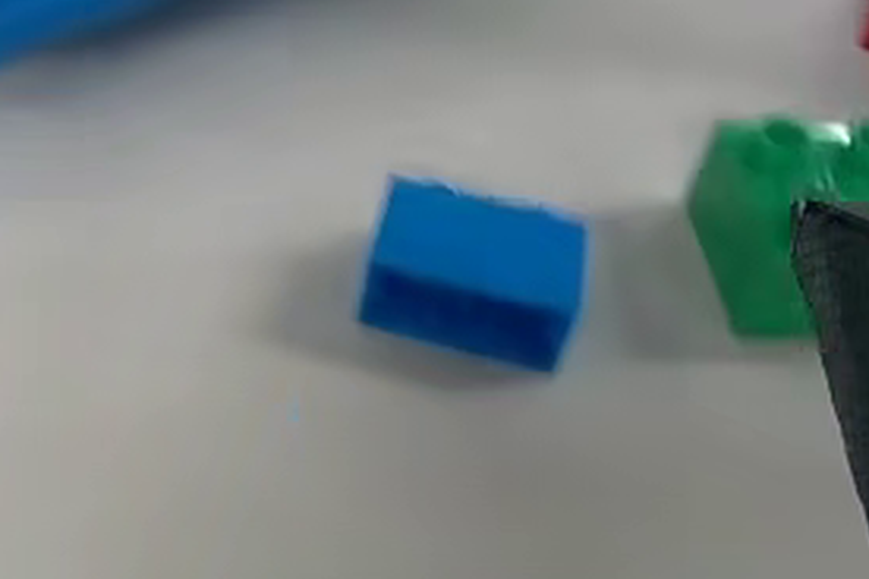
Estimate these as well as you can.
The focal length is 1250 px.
How wide is the blue block at pixel (470, 275) from the gripper's point of view, in m?
Answer:
0.031
what depth is the green block at pixel (766, 165) at
In m, please.
Answer:
0.199
Based on this photo, what's the distance between the green block at pixel (766, 165) and the blue block at pixel (470, 275), in m?
Answer:
0.056
